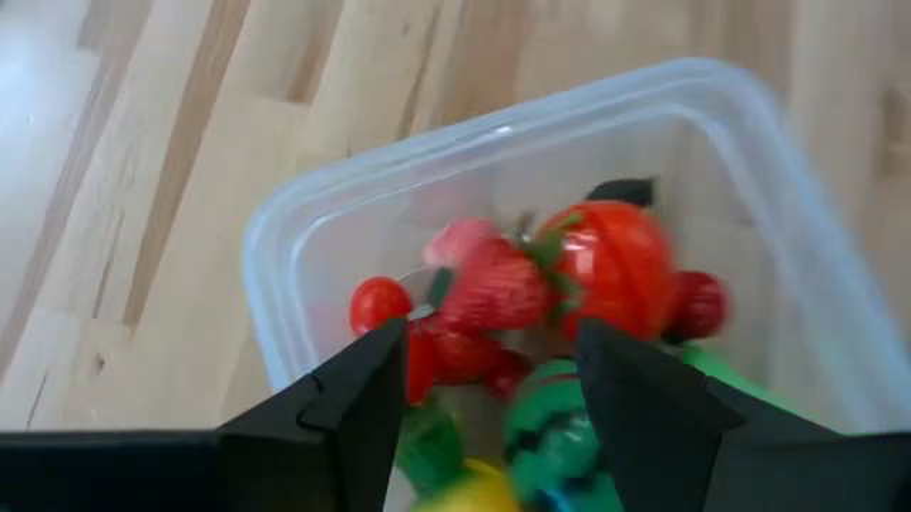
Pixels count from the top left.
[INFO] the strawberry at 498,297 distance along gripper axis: 4 cm
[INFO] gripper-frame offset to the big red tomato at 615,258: 4 cm to the right, then 1 cm up, then 4 cm forward
